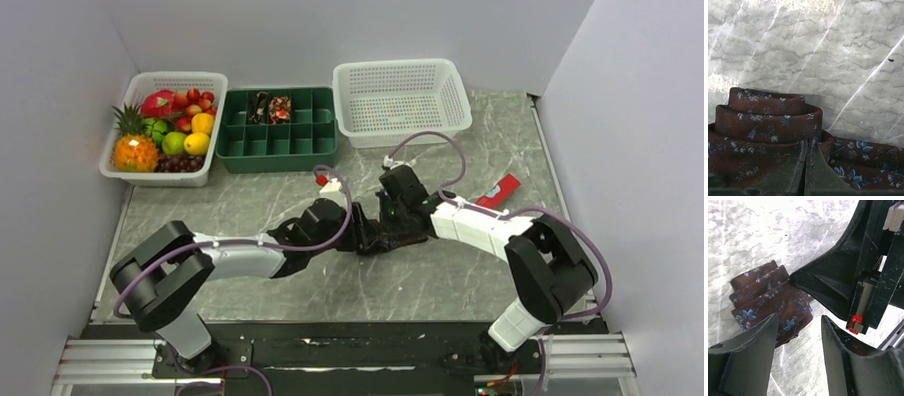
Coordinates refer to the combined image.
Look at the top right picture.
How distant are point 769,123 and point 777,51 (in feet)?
0.173

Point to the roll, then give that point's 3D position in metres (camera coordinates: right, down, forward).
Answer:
(764, 127), at (-0.025, 0.018, 0.154)

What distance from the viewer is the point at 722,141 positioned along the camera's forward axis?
15.7 cm

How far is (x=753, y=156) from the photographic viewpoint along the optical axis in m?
0.154

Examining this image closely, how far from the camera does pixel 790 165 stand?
0.102 meters

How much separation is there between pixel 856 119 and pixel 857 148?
2.0cm

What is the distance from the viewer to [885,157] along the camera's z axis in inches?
6.53

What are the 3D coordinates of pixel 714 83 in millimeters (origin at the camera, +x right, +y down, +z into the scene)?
(-69, -11, 194)

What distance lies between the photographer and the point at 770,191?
7.5 cm

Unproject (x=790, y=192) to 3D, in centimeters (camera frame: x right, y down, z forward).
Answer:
(-0.5, 2.8, 7.4)

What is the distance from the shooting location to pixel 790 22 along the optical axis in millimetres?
169

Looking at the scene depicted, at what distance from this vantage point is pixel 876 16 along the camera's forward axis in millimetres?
156

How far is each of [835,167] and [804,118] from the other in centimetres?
4.4

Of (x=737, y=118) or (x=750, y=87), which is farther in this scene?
(x=750, y=87)

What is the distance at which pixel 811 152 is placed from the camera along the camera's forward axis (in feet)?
0.400

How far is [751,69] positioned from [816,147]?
83 mm

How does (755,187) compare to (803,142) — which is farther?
(803,142)

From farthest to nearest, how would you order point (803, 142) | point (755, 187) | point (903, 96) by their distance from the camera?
point (903, 96), point (803, 142), point (755, 187)
